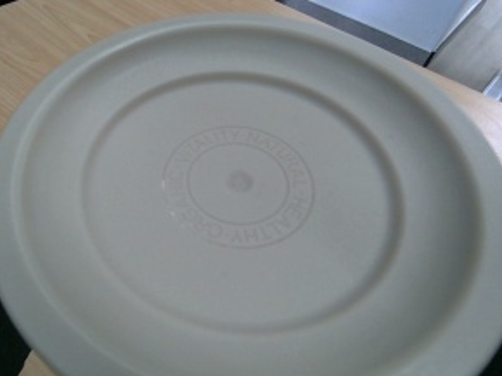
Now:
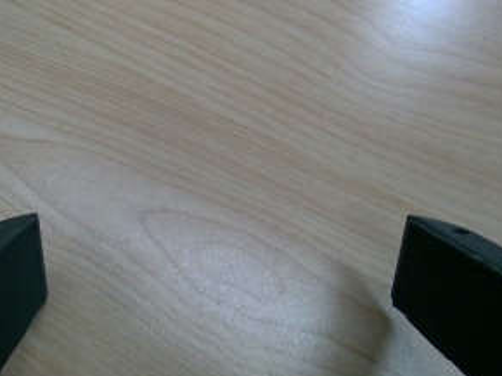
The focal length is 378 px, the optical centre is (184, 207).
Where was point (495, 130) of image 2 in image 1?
out of view
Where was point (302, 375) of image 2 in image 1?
out of view
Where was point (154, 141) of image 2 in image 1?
out of view
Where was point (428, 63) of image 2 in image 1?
out of view
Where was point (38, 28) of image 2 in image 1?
out of view
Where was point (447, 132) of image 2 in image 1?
out of view
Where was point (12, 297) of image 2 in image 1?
on the gripper
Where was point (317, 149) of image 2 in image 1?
out of view
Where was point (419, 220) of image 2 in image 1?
on the gripper
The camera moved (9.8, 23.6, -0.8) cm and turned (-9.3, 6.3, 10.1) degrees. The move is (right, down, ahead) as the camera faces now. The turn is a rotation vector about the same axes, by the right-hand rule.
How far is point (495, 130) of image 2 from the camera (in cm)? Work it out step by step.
In image 1: out of view, so can't triangulate
Depth by eye ≈ 13.3 cm
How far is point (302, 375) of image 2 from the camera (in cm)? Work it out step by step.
In image 1: out of view, so can't triangulate
Depth by eye ≈ 9.2 cm
